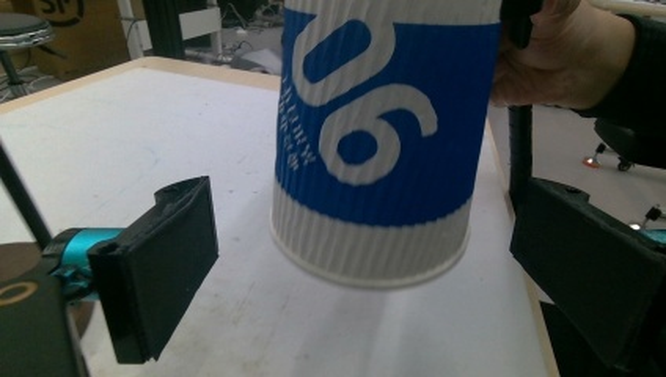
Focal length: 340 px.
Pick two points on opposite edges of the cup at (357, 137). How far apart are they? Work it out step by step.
Real size ~ 5.8 cm
Edge pixels: (277, 132), (479, 147)
Size in pixels = sqrt((479 - 277)**2 + (147 - 132)**2) = 203 px
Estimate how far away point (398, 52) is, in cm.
7.9
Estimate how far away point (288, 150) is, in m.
0.099
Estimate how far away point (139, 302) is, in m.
0.063
